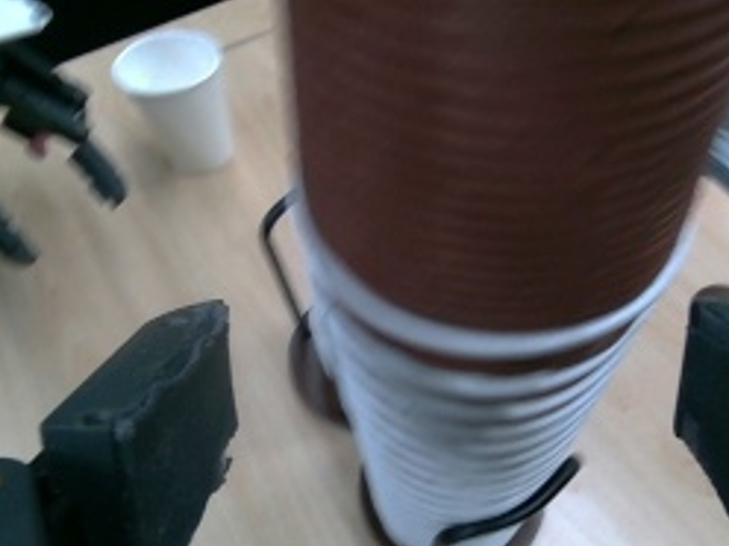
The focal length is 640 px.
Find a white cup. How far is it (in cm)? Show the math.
Position in the image: (169, 66)
Opposite edges: (163, 30), (180, 170)
Apparent span = √((180 − 163)² + (170 − 30)²) = 141 px
Actual span ≈ 10.6 cm
Distance from the camera = focal length × actual span ÷ apparent span = 640 × 10.6 ÷ 141 = 48.1 cm
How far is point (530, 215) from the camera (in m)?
0.103
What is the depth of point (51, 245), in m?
0.492
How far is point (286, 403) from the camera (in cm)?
41.2
